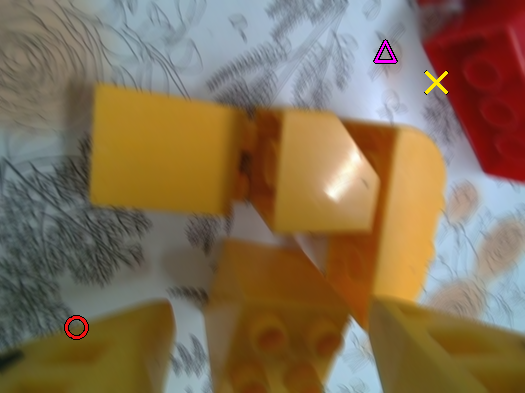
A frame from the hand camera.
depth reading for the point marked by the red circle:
7.4 cm.
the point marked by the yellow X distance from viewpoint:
11.6 cm.
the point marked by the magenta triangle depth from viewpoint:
10.8 cm.
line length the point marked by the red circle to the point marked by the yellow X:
13.6 cm.
